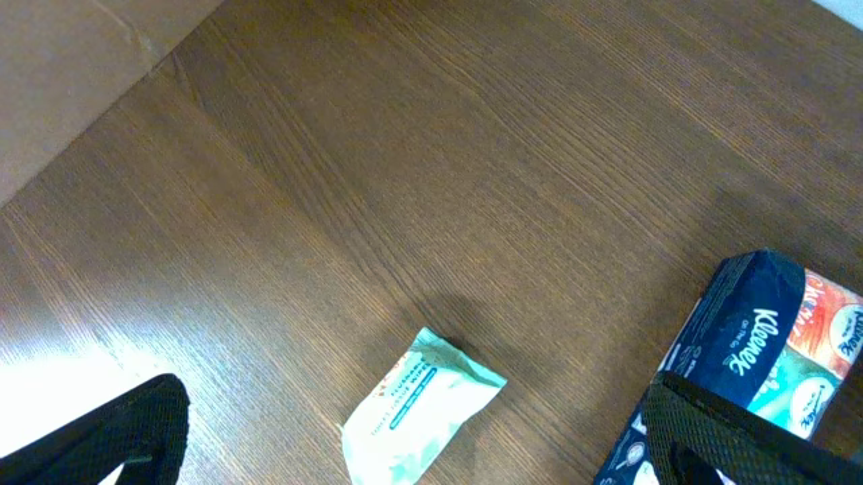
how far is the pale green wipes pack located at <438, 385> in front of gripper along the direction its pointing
~5.8 inches
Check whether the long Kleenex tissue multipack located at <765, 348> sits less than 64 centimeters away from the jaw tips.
yes
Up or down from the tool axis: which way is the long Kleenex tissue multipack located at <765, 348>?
down
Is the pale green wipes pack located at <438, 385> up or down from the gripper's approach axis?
down
